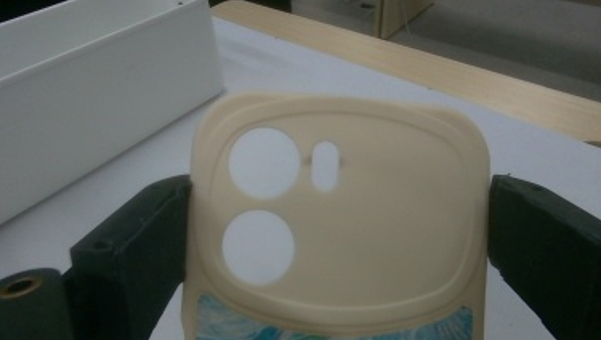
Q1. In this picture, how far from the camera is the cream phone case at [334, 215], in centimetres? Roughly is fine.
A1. I'd estimate 8 cm.

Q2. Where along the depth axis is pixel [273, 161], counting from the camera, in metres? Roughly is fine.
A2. It's roughly 0.28 m from the lens.

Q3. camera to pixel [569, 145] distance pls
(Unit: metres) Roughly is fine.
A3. It's 0.26 m away.

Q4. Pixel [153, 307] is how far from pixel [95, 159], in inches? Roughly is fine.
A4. Estimated: 10 in.

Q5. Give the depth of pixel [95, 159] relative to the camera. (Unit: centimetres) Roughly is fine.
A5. 28 cm, roughly.

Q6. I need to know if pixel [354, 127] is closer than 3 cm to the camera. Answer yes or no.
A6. No

